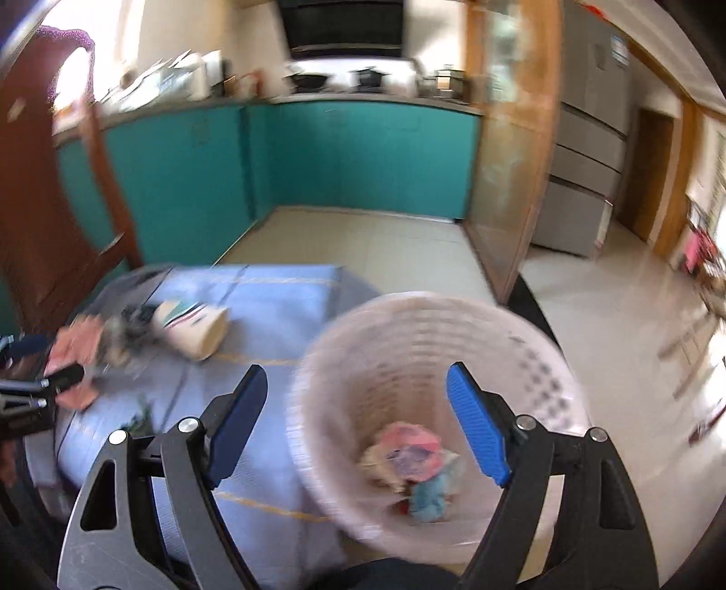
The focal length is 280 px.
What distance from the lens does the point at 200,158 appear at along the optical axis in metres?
0.893

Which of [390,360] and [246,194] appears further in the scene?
[246,194]

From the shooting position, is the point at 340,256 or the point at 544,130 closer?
the point at 544,130

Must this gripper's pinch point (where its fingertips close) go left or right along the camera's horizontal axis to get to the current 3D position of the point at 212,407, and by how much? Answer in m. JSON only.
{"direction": "left", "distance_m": 0.050}

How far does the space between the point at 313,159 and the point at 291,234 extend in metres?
0.514

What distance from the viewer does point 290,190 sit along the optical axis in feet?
5.592

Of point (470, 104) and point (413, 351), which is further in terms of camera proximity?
point (470, 104)

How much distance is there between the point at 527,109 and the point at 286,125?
1.332 m

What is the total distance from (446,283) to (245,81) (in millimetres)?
1939

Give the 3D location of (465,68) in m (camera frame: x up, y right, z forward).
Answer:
(1.644, 0.772, 1.431)

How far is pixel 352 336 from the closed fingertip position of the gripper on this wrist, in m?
0.132

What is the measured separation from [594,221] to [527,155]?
1.104 m

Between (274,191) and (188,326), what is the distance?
5.363ft

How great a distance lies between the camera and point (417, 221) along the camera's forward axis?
1.725m

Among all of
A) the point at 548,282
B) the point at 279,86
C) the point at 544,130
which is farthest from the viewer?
the point at 279,86

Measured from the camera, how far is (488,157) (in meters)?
1.261

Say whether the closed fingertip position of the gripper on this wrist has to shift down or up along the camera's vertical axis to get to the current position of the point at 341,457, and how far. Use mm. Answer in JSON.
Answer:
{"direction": "down", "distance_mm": 96}

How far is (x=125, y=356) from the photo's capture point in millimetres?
274

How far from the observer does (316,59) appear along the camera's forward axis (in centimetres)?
150.7

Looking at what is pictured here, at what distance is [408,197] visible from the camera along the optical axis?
1.667 meters

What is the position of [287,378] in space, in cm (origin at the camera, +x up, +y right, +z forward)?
(-8.6, -7.3, 27.1)

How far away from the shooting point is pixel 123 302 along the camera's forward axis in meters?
0.356

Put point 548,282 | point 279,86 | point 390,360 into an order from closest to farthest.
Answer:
point 390,360 → point 548,282 → point 279,86

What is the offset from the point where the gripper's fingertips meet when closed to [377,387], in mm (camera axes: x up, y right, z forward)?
(-74, 20, 189)

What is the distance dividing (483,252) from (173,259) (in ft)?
4.626

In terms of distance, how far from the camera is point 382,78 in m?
1.419

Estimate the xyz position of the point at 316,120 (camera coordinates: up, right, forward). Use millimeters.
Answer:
(1035, -255, 1418)
